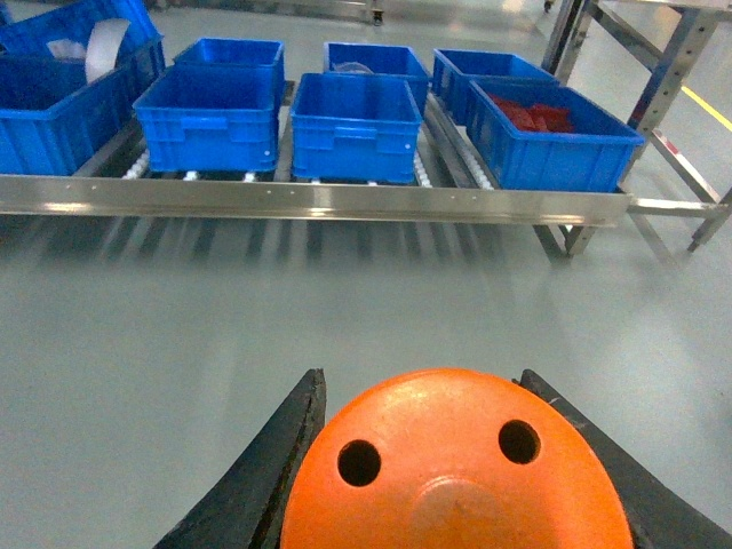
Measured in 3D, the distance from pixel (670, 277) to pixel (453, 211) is 0.92 metres.
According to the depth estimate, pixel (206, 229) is 1.57 metres from the camera.
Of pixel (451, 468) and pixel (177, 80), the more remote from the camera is pixel (177, 80).
